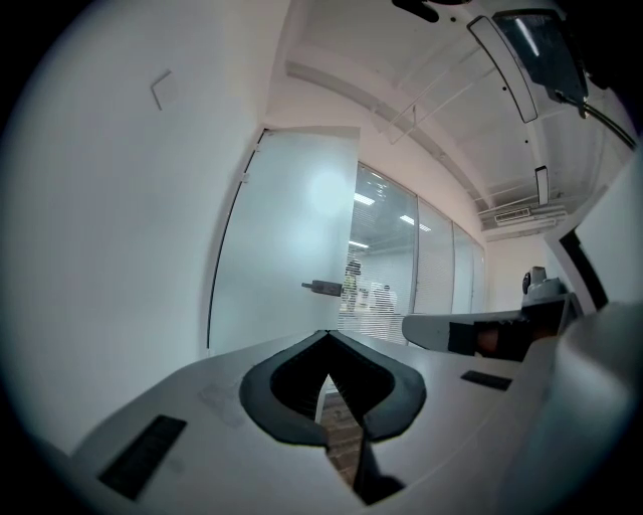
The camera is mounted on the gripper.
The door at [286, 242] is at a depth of 93.0 cm.
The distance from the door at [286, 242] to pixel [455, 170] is 362.9 cm.
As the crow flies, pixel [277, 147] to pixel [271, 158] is 12.6 cm.
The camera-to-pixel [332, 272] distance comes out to 87.1 cm.
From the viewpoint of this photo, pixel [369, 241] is 141.9 cm away.
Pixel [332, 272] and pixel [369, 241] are 71.2 cm apart.
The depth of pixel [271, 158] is 105.8 cm.
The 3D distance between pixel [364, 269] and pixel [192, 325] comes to 140.0 cm.
